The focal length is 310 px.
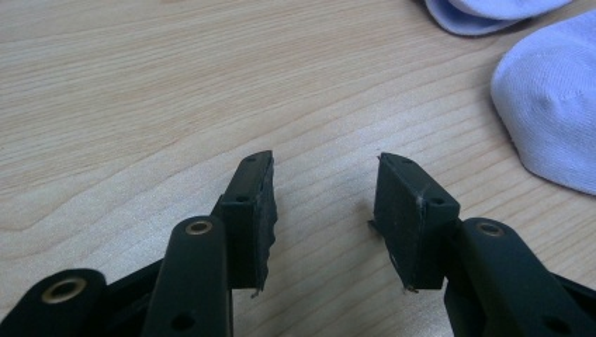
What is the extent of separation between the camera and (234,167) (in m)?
0.118

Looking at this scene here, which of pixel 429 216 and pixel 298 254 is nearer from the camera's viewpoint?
pixel 429 216

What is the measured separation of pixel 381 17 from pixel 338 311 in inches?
5.67

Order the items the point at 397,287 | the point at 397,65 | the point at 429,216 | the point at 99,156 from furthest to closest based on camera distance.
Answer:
the point at 397,65
the point at 99,156
the point at 397,287
the point at 429,216

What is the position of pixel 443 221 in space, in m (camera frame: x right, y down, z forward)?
(0.032, 0.011, 0.067)

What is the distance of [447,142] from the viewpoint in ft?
0.410

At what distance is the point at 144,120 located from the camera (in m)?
0.128

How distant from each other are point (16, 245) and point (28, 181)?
0.080 feet

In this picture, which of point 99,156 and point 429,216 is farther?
point 99,156

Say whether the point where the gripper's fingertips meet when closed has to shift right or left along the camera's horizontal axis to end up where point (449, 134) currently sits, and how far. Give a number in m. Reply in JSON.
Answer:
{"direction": "right", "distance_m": 0.053}

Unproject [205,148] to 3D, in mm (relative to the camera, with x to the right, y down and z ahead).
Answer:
(-37, -8, 122)

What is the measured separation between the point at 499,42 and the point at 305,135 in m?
0.114

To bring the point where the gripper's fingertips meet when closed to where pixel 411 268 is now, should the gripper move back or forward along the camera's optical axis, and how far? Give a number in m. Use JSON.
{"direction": "back", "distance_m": 0.040}

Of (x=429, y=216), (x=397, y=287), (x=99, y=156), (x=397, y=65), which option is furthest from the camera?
(x=397, y=65)

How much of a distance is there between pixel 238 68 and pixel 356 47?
5.9 cm

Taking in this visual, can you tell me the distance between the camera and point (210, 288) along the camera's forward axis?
52 mm

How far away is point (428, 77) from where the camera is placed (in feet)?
0.463

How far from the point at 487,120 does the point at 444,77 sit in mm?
27

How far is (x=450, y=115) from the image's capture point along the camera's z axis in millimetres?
131

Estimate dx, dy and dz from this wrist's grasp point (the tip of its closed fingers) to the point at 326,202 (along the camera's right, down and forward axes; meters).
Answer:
(0.001, 0.011, 0.001)

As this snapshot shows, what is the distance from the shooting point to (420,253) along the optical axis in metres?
0.069

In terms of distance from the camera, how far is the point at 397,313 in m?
0.096

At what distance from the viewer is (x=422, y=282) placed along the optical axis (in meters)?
0.071

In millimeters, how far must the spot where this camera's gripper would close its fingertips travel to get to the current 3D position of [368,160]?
21

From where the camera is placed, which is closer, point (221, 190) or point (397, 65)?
point (221, 190)

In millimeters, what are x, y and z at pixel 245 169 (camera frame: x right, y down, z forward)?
(-15, 0, 85)

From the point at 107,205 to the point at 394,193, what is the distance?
3.93 inches
